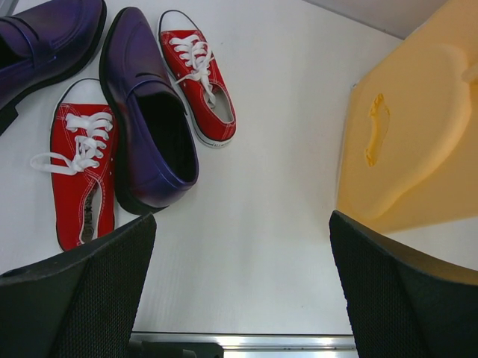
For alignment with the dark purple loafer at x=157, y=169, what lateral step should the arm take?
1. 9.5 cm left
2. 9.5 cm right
1. 9.5 cm left
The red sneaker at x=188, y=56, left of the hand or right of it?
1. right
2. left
2. left
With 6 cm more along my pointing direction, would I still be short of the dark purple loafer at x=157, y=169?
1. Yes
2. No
1. Yes
